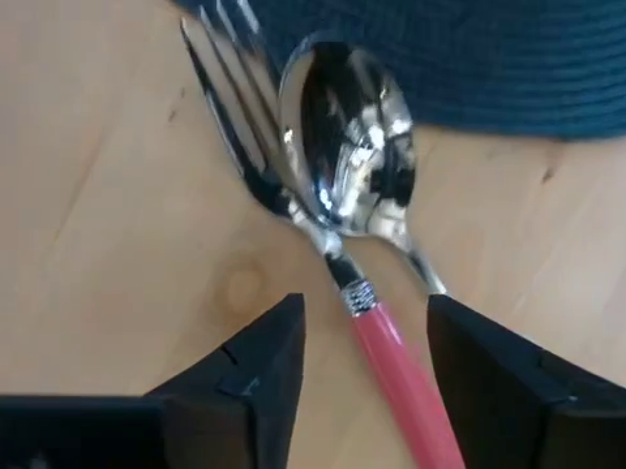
### what depth is the spoon @ (x=348, y=130) at
Use cm. Use a full sentence.
The depth of the spoon @ (x=348, y=130) is 13.0 cm.

### depth of the fork @ (x=270, y=193)
Use cm. Use a full sentence.
From the look of it, the fork @ (x=270, y=193) is 13.7 cm from the camera.

### Which object has the greater depth, the dark placemat @ (x=519, y=65) or the surface at (x=401, y=104)? Use a full sentence.
Of the pair the dark placemat @ (x=519, y=65) and the surface at (x=401, y=104), the one farther out is the dark placemat @ (x=519, y=65).

### What's the z-distance of the surface at (x=128, y=292) from the camera in cm? Use a full sentence.
The surface at (x=128, y=292) appears at a camera distance of 13.1 cm.

